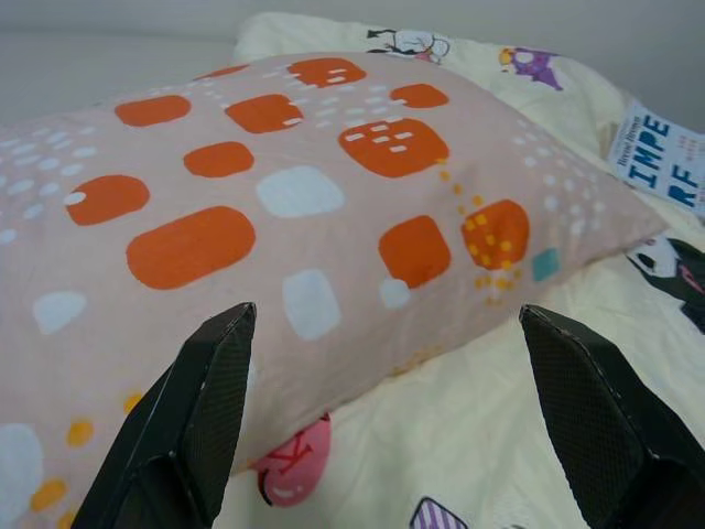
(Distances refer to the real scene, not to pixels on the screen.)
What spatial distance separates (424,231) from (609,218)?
9.13 inches

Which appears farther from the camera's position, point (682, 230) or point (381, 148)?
point (682, 230)

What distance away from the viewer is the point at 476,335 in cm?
38.8

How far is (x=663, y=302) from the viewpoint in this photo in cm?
45.7

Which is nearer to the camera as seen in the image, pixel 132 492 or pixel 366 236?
pixel 132 492

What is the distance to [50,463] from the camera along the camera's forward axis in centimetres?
21.4

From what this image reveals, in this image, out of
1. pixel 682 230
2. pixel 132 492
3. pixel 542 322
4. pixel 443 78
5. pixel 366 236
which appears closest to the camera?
pixel 132 492

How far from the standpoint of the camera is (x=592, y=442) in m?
0.079

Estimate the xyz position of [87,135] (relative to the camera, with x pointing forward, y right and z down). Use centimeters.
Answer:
(33.6, -21.2, -9.4)

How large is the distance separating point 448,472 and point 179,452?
30.4 cm

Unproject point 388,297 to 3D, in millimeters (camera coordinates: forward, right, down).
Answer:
(311, 19, 28)

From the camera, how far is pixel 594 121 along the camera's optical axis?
2.337 ft

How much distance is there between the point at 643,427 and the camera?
68mm

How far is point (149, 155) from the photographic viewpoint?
0.318 meters

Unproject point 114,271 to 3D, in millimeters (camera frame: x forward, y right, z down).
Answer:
(256, -145, 8)

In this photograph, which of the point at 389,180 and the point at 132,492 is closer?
the point at 132,492

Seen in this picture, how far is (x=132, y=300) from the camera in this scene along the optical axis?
0.819ft

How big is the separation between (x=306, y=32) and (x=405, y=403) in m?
0.635

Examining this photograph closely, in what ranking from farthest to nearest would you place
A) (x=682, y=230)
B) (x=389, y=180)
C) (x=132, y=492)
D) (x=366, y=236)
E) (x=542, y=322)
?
(x=682, y=230), (x=389, y=180), (x=366, y=236), (x=542, y=322), (x=132, y=492)

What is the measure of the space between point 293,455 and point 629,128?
0.690 meters

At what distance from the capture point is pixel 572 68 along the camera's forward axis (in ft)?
2.511

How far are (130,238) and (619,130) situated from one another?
27.58 inches

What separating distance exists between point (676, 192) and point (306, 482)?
25.80 inches
